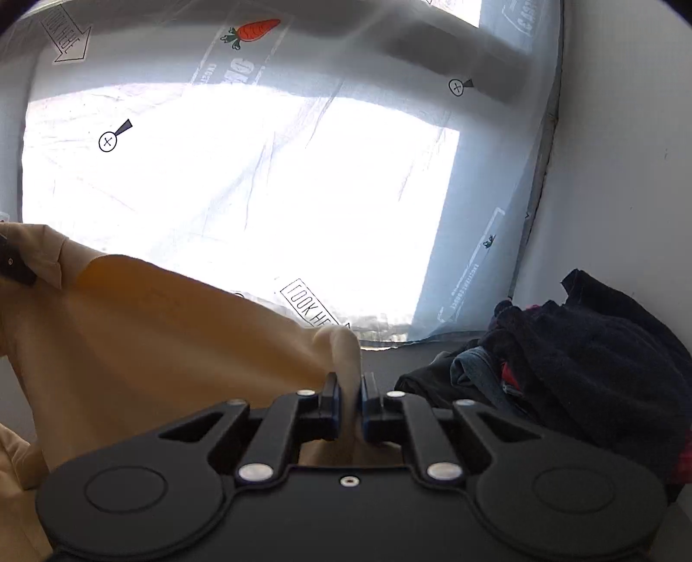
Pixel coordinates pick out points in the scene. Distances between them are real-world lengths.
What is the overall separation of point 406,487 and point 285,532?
0.024 metres

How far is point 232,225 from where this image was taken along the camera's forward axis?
401 mm

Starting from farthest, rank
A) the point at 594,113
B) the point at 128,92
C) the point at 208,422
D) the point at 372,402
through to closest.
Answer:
the point at 594,113 > the point at 128,92 > the point at 372,402 > the point at 208,422

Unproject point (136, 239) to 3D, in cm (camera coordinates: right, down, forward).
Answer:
(-28.6, -8.1, 35.1)

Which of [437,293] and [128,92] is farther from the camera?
[437,293]

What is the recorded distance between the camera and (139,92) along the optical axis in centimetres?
26.1

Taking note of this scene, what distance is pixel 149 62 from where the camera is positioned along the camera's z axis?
247 millimetres

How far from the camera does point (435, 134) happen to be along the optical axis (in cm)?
41.2

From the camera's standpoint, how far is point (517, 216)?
1.663ft

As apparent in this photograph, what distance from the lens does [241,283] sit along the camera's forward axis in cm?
45.2

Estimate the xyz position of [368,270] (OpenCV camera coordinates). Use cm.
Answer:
(2.3, -4.6, 48.9)

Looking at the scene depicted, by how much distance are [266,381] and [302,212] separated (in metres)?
0.314

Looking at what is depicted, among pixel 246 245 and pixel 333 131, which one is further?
pixel 246 245

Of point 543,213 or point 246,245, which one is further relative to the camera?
point 543,213

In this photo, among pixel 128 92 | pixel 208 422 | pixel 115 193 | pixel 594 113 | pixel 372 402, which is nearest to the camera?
pixel 208 422

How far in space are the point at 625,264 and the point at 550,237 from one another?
0.165 meters

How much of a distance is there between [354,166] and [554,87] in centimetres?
43.7

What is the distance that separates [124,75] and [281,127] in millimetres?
225

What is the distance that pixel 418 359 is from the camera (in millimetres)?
497

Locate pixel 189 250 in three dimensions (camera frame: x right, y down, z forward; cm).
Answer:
(-22.3, -6.8, 39.5)

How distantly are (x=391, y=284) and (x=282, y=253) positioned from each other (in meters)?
0.175

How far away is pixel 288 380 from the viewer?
15.3 centimetres

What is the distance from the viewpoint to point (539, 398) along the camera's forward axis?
244 millimetres
